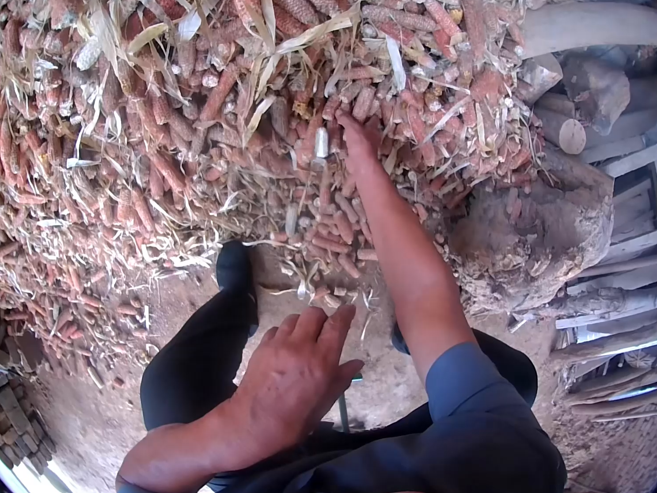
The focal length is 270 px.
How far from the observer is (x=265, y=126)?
453 millimetres

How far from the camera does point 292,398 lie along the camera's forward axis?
195 millimetres

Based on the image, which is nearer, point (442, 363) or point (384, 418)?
point (442, 363)

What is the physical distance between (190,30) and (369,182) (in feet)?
1.163

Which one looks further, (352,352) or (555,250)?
(352,352)

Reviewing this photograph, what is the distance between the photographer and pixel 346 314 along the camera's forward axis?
0.257 m

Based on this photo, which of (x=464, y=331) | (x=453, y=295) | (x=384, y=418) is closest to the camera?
(x=464, y=331)

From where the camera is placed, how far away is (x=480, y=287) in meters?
0.672

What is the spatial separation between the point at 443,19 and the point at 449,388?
487 mm

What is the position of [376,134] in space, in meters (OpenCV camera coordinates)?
(0.091, -0.210, 0.476)

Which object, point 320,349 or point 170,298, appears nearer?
point 320,349

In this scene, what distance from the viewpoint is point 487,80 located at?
338 mm

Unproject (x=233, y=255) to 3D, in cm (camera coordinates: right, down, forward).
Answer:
(-25.1, 2.4, 69.2)

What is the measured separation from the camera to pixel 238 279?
686 millimetres

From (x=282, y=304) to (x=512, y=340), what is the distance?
0.915 meters

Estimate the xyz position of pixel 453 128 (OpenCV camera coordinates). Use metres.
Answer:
(0.256, -0.239, 0.474)

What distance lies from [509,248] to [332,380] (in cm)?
51.2

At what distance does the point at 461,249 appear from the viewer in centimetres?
64.9

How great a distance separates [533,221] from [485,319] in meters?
0.469

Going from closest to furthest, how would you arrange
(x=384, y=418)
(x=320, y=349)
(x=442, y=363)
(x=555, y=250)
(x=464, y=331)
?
(x=320, y=349)
(x=442, y=363)
(x=464, y=331)
(x=555, y=250)
(x=384, y=418)

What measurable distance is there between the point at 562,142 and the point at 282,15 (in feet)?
2.513

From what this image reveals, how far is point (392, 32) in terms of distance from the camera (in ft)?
0.992

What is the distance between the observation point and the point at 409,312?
1.092 feet
